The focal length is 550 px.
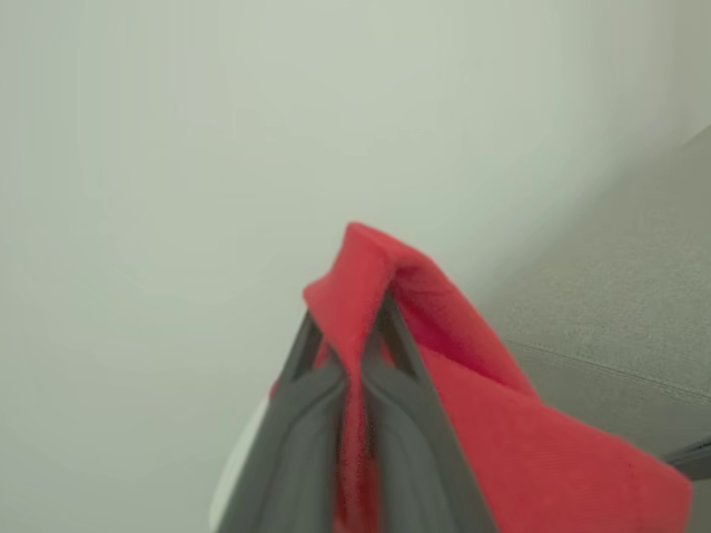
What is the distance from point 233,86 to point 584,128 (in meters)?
0.857

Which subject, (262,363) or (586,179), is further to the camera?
(586,179)

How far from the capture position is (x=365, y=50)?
0.854m

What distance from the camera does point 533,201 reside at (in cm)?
115.8

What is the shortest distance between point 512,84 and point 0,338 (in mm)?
967

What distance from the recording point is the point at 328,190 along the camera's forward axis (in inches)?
33.49

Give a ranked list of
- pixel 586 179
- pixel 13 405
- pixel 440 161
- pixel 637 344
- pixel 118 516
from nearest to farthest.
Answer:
pixel 637 344
pixel 13 405
pixel 118 516
pixel 440 161
pixel 586 179

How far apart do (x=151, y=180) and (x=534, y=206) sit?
2.621 feet

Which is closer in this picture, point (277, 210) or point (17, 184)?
point (17, 184)

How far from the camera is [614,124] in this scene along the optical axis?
1.305 m

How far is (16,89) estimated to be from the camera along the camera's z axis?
595 mm

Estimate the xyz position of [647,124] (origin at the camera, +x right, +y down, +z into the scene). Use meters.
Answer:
(0.769, -0.376, 1.394)

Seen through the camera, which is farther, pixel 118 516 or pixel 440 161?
pixel 440 161

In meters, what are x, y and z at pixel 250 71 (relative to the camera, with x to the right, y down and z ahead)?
(-0.146, -0.273, 0.750)

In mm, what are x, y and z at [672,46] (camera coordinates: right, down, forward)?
(868, -604, 1435)

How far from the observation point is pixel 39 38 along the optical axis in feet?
1.971

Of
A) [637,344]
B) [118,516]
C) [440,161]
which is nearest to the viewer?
[637,344]

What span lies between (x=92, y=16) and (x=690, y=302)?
29.42 inches

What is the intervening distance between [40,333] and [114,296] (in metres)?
0.092

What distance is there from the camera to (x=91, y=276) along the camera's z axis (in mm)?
668

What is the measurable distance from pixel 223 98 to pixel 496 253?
0.635 m

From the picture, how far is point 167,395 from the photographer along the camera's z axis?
2.431 ft

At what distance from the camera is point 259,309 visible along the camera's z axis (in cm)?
80.7
